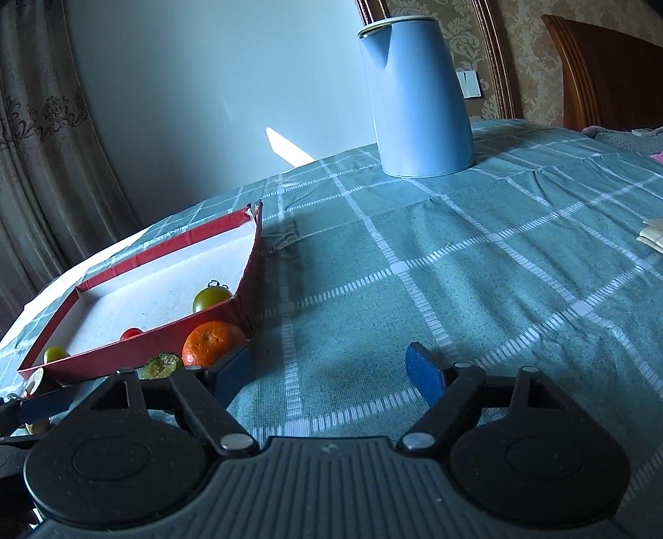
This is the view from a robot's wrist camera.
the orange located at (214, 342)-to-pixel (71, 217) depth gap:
0.692 meters
